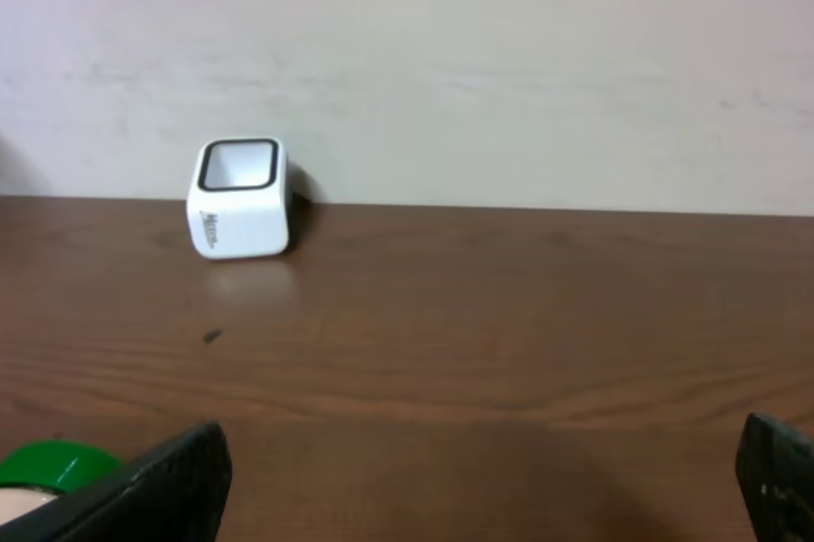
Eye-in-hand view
<question>Find the true width of the white barcode scanner near (242, 200). Give it in mm.</question>
<answer>~90 mm</answer>
<question>Which has the larger distance to the camera, the white barcode scanner near (242, 200) or the green-capped jar near (36, 474)?</question>
<answer>The white barcode scanner</answer>
